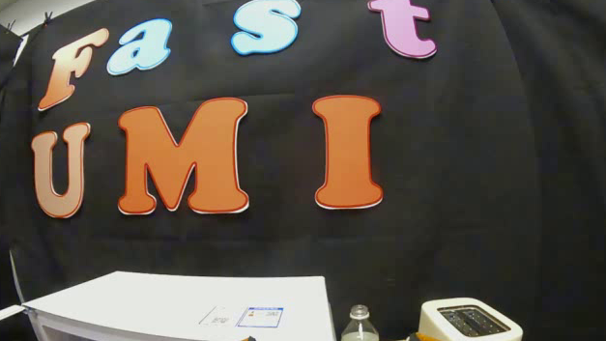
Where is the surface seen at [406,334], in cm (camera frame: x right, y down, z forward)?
(25.2, 45.9, 63.2)

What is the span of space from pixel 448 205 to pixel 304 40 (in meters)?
0.61

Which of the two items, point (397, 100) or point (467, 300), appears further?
point (397, 100)

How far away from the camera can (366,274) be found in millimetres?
664

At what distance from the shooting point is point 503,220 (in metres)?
0.68

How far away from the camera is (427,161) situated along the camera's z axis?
2.326 feet

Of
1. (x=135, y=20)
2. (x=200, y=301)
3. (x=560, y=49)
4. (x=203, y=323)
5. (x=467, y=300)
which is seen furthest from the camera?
(x=135, y=20)

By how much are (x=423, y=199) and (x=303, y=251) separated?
1.039ft

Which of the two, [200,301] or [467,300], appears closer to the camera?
[200,301]

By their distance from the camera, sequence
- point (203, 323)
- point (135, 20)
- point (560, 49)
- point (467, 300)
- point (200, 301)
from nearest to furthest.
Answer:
1. point (203, 323)
2. point (200, 301)
3. point (467, 300)
4. point (560, 49)
5. point (135, 20)

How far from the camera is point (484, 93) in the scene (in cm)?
74.6

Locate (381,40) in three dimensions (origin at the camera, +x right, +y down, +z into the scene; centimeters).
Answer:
(20.6, -41.7, 77.1)

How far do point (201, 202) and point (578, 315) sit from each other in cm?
102.2

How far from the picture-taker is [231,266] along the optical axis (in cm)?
67.4

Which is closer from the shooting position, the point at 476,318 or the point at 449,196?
the point at 476,318

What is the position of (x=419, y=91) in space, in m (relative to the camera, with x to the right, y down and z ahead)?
(0.299, -0.242, 0.743)

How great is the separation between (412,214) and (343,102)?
0.35 metres

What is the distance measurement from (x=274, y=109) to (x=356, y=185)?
285mm

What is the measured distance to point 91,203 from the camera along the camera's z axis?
679mm

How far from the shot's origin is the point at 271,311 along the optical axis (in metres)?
0.32

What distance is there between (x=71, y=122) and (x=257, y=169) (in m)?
0.59

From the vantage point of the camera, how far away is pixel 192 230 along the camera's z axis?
2.257ft

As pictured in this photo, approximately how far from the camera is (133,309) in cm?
30.8
